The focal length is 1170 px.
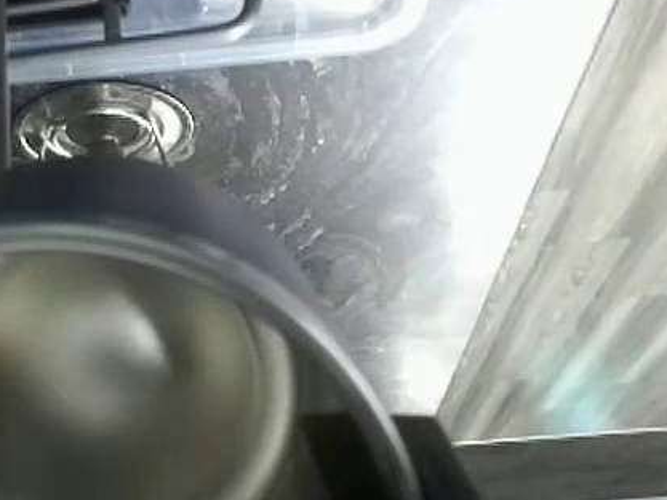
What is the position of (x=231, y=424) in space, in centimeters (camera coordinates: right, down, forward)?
(-1.9, 3.3, 21.9)

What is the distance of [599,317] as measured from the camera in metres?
3.865

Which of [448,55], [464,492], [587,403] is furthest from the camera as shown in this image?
[587,403]

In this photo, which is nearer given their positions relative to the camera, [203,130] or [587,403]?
[203,130]

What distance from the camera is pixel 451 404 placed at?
480.9 cm

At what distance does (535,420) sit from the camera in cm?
510.8

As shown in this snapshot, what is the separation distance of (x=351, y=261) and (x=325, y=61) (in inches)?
10.71

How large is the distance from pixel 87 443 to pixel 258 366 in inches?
1.44

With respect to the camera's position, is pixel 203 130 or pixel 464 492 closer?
pixel 464 492

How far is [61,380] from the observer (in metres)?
0.217

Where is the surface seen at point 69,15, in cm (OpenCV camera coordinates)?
(-6.7, -5.9, 29.5)

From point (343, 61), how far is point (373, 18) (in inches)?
2.13

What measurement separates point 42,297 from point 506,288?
336.8cm

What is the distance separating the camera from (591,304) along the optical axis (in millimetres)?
3721

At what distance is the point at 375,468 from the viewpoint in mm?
148

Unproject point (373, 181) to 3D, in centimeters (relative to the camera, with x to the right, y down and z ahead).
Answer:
(2.3, -4.2, 74.6)

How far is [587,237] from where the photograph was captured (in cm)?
320.7

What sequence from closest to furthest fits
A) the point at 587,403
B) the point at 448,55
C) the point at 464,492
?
the point at 464,492 → the point at 448,55 → the point at 587,403

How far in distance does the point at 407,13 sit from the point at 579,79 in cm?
14.4

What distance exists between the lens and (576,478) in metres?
5.752

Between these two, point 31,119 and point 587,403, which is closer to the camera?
point 31,119

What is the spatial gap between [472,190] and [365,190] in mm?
70

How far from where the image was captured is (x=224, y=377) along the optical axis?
21.8 cm
